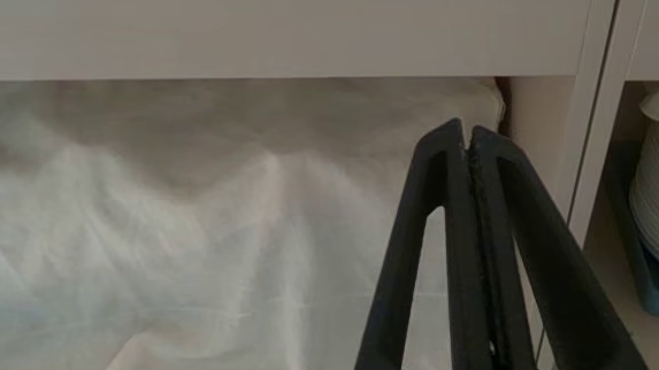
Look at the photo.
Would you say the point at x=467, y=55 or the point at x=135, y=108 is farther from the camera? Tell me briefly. Looks like the point at x=135, y=108.
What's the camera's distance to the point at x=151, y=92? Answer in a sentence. It's 77.9 centimeters away.
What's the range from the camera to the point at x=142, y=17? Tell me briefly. Looks like 47.4 centimeters.
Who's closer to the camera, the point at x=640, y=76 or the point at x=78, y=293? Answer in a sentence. I'd say the point at x=640, y=76.
